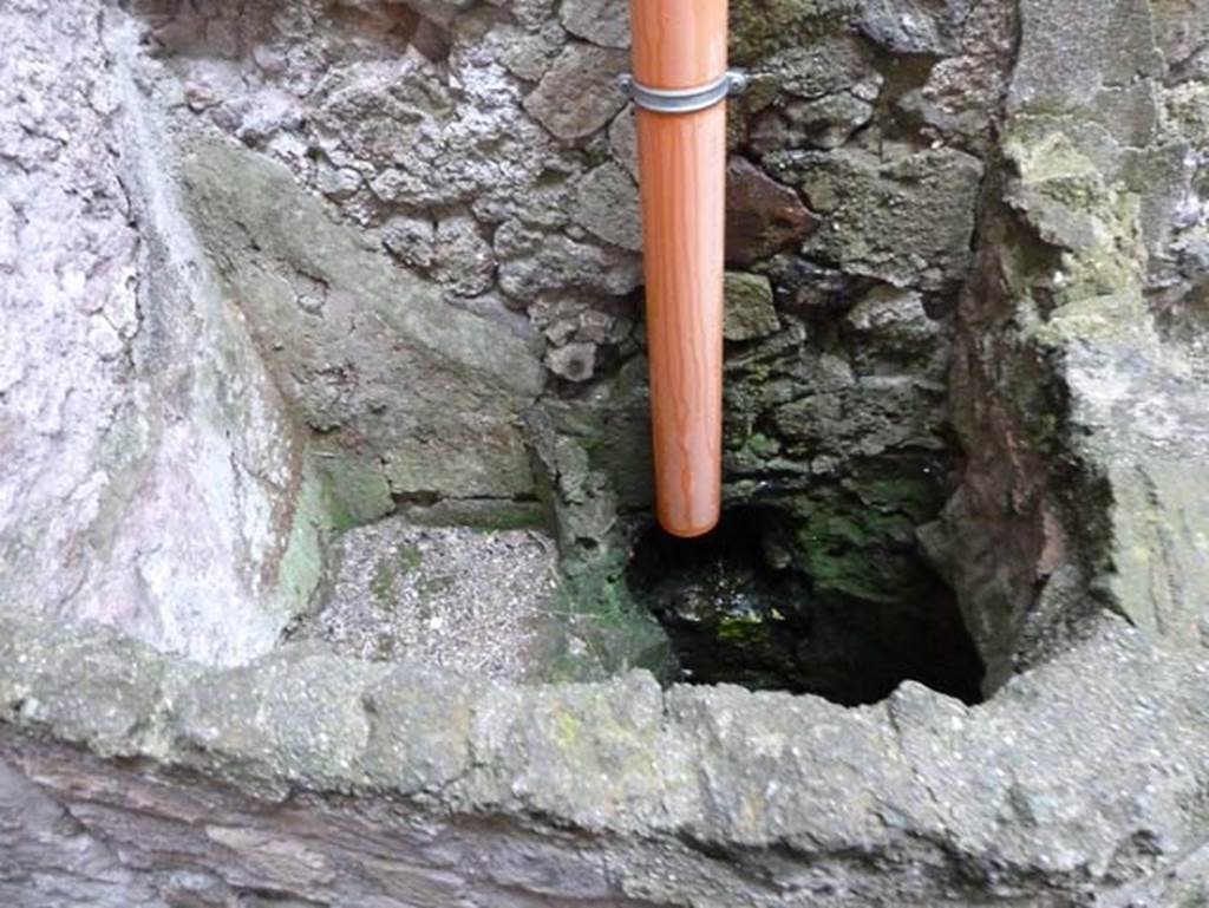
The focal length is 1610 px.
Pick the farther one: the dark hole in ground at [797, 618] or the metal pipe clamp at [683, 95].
The dark hole in ground
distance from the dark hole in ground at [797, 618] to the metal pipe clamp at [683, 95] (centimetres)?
About 62.8 centimetres
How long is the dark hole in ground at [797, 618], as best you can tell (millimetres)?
About 343 millimetres
